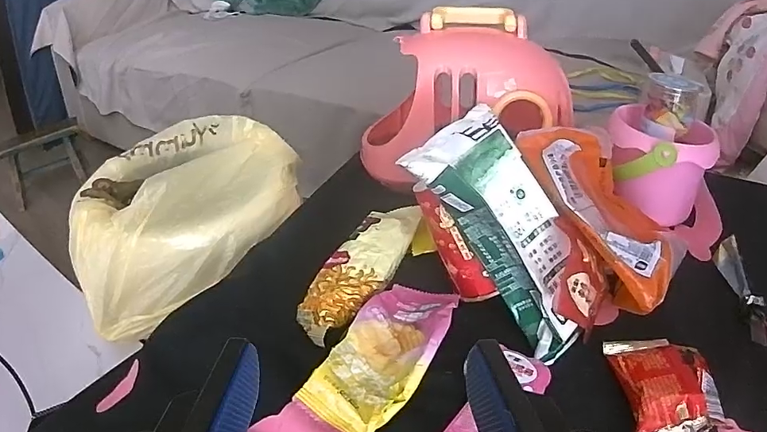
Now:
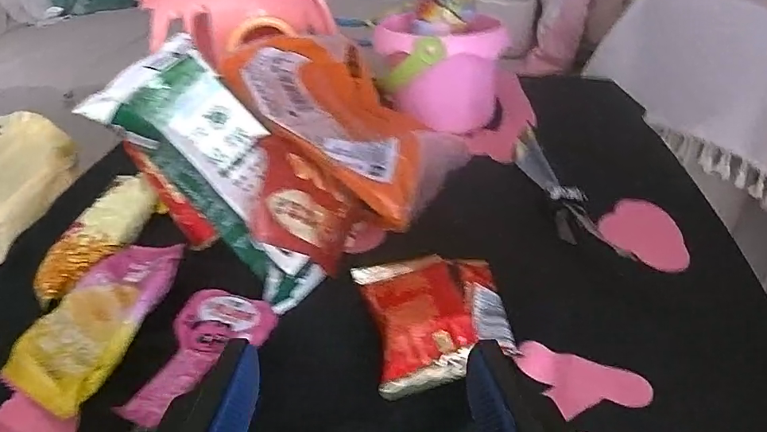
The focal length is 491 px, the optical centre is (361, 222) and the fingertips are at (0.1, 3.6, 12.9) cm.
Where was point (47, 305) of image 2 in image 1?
[324, 332]
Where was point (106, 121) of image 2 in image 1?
[430, 179]
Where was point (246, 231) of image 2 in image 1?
[534, 298]
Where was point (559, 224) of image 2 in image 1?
[751, 328]
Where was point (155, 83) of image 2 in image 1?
[475, 153]
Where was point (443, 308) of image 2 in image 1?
[684, 386]
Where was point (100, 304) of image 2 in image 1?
[378, 339]
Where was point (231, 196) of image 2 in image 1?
[529, 267]
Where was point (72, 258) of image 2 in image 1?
[345, 288]
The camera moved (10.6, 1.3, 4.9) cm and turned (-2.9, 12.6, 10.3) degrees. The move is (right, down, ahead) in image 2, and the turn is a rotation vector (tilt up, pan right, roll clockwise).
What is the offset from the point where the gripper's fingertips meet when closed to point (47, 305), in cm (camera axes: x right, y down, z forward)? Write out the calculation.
In image 1: (324, 332)
Lens distortion: too large to triangulate
Estimated depth ≈ 24.8 cm
Right of the camera ≈ -18.9 cm
Down from the camera ≈ 4.9 cm
From the fingertips = (right, down, depth) - fingertips = (-18.9, 4.9, 24.8) - (0.1, 3.6, 12.9) = (-19.0, 1.3, 11.9) cm
Between the fingers? no
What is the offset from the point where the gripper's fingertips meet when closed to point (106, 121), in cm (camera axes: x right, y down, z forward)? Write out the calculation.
In image 1: (430, 179)
Lens distortion: too large to triangulate
Estimated depth ≈ 22.9 cm
Right of the camera ≈ -13.4 cm
Down from the camera ≈ -5.3 cm
From the fingertips = (right, down, depth) - fingertips = (-13.4, -5.3, 22.9) - (0.1, 3.6, 12.9) = (-13.5, -8.9, 10.0) cm
Between the fingers? no
